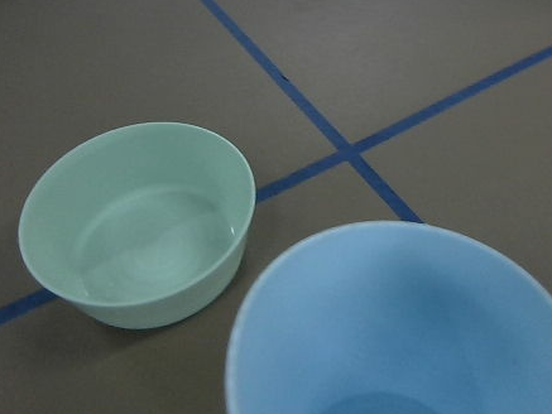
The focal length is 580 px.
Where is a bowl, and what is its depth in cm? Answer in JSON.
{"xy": [134, 221], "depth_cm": 34.8}
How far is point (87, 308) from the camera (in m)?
0.280
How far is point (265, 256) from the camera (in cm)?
33.6
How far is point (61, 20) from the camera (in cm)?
51.4
